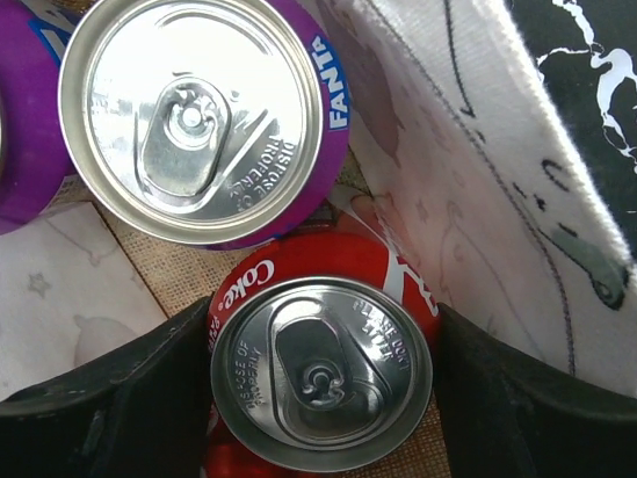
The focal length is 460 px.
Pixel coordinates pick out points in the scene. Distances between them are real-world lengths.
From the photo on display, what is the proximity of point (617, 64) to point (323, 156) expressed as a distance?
0.557ft

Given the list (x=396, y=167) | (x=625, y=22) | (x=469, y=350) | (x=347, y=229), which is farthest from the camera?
(x=625, y=22)

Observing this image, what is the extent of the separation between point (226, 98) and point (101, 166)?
3.1 centimetres

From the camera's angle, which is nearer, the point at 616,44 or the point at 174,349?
the point at 174,349

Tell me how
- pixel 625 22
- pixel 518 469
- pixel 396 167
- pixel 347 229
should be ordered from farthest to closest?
pixel 625 22 → pixel 396 167 → pixel 347 229 → pixel 518 469

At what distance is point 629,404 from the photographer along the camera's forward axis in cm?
7.0

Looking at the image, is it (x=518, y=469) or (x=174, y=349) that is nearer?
(x=518, y=469)

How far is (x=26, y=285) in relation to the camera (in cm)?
16.5

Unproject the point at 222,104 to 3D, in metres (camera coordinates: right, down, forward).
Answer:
(-0.020, -0.027, 0.094)

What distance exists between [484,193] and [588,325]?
32 millimetres

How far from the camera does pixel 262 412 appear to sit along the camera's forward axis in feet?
0.360

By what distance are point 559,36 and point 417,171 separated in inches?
4.43

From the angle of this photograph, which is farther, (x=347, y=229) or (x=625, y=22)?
(x=625, y=22)

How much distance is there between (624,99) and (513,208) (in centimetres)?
16.2

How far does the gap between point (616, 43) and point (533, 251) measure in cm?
16.1

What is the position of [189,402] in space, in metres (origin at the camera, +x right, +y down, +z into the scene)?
(-0.024, 0.030, 0.084)

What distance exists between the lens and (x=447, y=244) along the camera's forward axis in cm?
14.5

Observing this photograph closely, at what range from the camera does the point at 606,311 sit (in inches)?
2.94

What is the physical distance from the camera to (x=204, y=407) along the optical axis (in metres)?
0.094

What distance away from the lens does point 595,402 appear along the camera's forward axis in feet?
0.232

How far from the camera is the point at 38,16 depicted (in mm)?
108

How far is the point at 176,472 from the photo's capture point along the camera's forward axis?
0.253 feet

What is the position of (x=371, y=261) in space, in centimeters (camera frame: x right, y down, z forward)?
(1.3, 0.5, 10.9)
